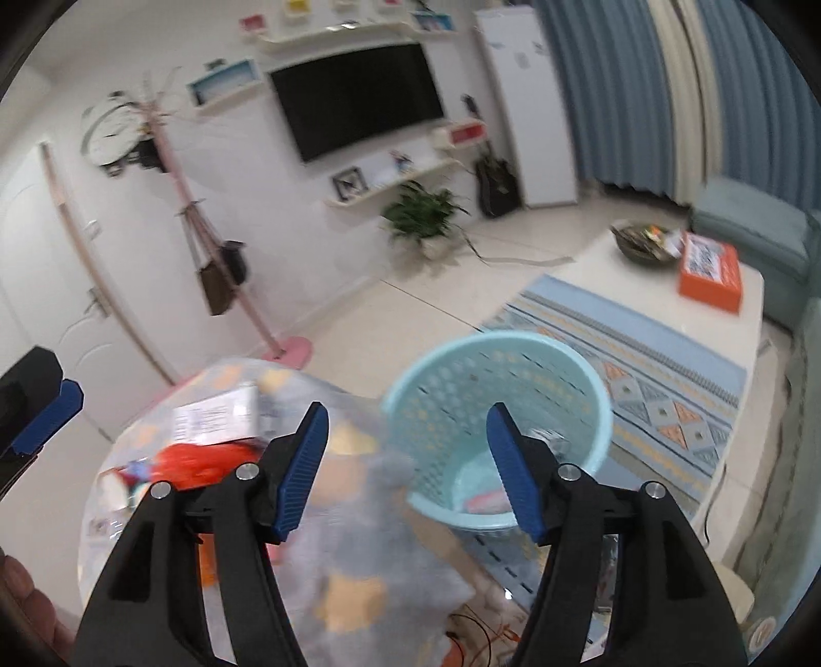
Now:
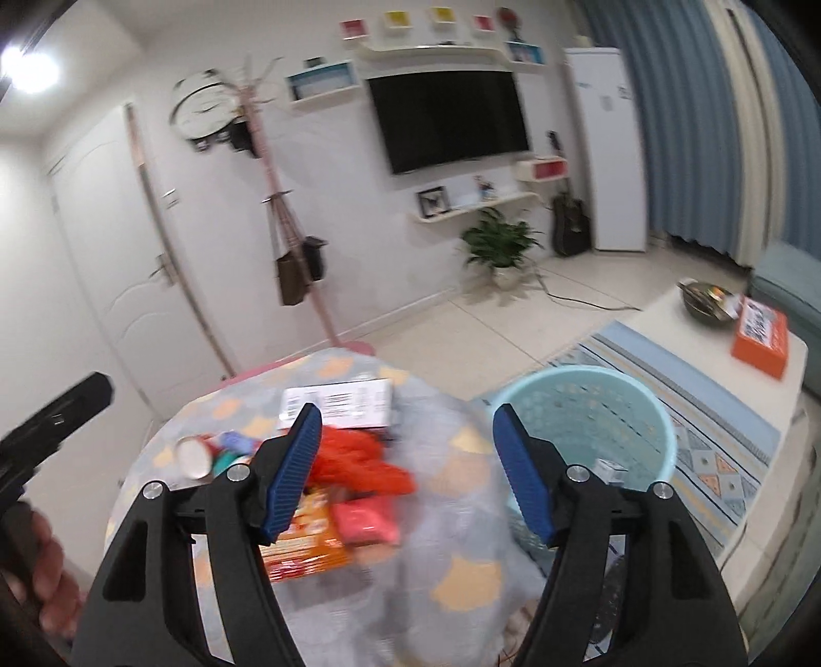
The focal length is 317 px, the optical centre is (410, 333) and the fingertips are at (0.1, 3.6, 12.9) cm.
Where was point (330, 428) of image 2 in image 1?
[195, 446]
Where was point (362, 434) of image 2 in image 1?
[228, 448]
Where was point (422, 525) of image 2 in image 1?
[298, 538]
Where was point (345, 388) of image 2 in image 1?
[219, 401]
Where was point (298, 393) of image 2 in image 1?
[184, 412]
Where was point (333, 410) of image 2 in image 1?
[211, 425]
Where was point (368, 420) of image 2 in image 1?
[237, 432]
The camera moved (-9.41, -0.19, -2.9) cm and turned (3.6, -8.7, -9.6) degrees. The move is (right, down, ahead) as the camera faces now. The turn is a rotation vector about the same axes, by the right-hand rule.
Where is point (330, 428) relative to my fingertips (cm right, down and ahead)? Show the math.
Match in image 1: (195, 446)
Lens distortion: too large to triangulate
Depth by eye ≈ 25.8 cm
Right of the camera ≈ -6.9 cm
Down from the camera ≈ 8.2 cm
Offset = (right, down, depth) - fingertips = (-6.9, 8.2, 25.8) - (0.1, 3.6, 12.9) = (-7.0, 4.6, 12.9) cm
Between the fingers? no
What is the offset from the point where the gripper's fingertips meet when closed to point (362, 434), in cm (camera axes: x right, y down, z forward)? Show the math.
Match in image 1: (228, 448)
Lens distortion: too large to triangulate
Depth by eye ≈ 27.9 cm
Right of the camera ≈ -4.5 cm
Down from the camera ≈ 9.3 cm
Offset = (right, down, depth) - fingertips = (-4.5, 9.3, 27.9) - (0.1, 3.6, 12.9) = (-4.6, 5.7, 15.0) cm
Between the fingers? no
